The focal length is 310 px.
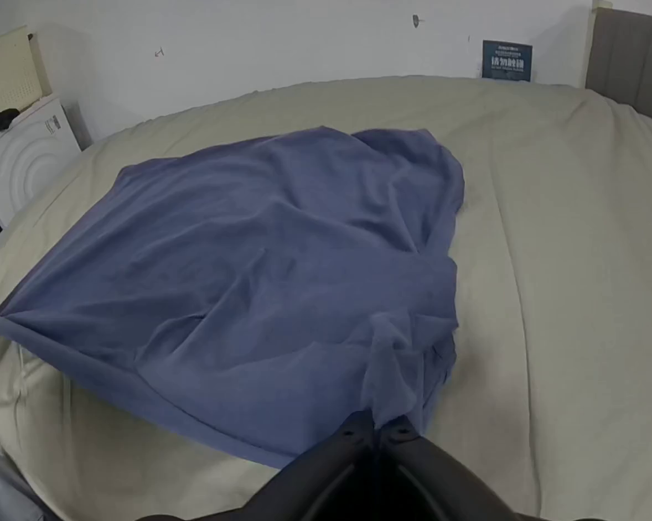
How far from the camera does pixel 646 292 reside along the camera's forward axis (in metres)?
0.180

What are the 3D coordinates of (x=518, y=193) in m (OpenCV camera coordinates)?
(0.214, -0.080, 0.304)

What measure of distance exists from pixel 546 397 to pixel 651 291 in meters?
0.171

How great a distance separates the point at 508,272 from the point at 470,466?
16.2 centimetres

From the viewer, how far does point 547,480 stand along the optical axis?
11.9cm

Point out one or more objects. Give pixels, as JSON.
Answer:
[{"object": "shirt", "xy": [251, 260]}]

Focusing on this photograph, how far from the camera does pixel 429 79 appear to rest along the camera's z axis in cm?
79.5

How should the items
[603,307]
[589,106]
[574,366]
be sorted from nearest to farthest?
[574,366], [603,307], [589,106]

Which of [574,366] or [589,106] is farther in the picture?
[589,106]

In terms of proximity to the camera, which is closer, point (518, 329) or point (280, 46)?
point (518, 329)

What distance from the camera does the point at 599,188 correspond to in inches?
11.19

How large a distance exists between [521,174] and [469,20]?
2.684 ft

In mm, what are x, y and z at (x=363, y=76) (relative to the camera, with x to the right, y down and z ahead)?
(105, -636, 963)

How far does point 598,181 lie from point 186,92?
1355mm

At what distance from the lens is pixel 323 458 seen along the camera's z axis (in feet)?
0.249

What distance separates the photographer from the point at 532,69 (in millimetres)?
787

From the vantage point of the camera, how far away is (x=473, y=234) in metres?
0.272

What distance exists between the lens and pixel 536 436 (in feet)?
0.460
